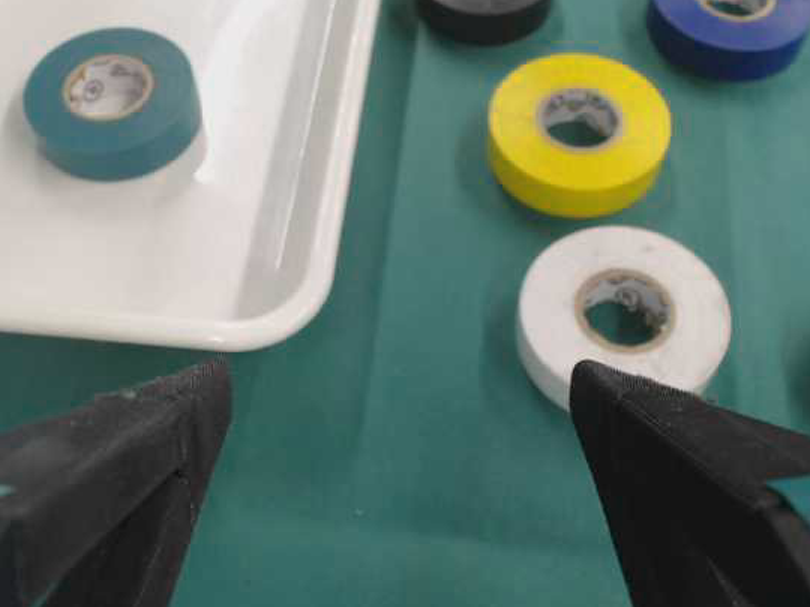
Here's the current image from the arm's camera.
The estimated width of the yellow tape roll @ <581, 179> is 74 mm.
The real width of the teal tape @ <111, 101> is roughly 69 mm.
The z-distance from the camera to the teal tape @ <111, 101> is 414 mm.
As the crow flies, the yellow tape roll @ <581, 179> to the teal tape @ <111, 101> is 204 mm.
